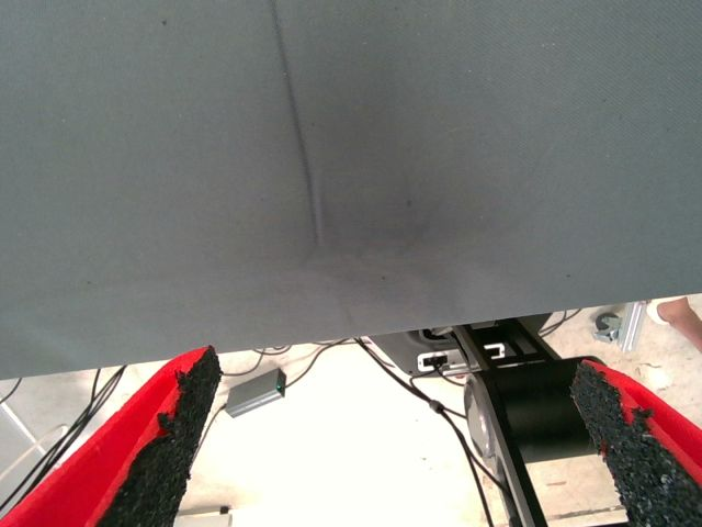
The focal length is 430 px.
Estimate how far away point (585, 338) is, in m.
1.476
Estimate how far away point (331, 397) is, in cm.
155.2
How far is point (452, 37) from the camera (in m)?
0.174
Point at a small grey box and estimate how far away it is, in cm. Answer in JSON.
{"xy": [255, 392], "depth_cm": 142.0}
